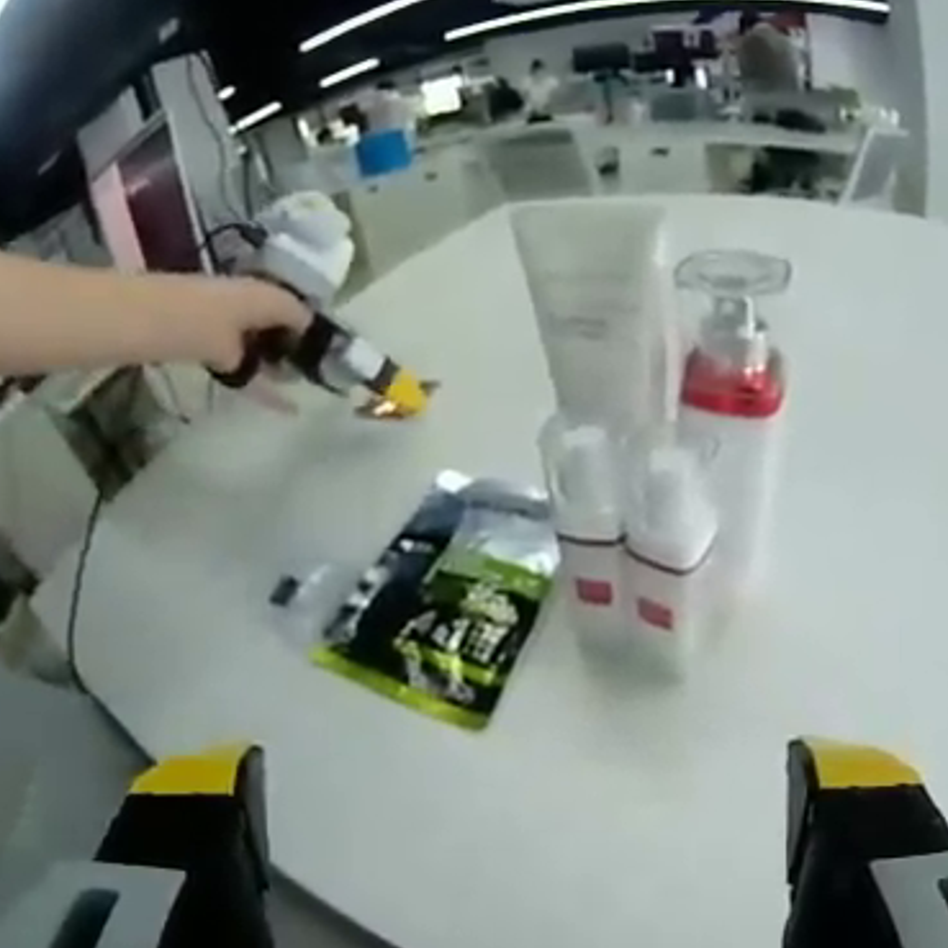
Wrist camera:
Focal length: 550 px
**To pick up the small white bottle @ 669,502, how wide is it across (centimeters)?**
~2.8 cm

